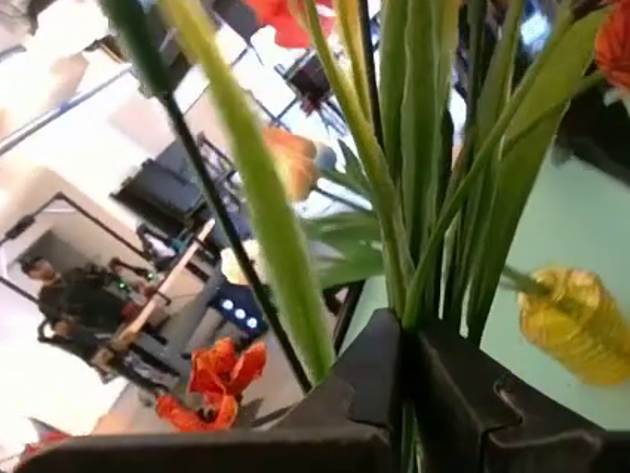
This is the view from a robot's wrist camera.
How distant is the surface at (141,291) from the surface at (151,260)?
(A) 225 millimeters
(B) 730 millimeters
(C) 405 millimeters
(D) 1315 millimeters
(C)
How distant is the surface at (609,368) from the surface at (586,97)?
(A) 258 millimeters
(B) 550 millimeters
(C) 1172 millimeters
(A)
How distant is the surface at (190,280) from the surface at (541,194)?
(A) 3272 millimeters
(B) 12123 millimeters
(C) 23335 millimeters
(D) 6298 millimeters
(A)
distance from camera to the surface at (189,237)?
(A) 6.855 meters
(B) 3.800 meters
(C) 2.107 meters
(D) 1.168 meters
(B)
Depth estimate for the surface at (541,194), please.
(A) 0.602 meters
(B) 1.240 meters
(A)
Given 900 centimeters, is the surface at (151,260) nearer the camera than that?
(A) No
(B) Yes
(B)
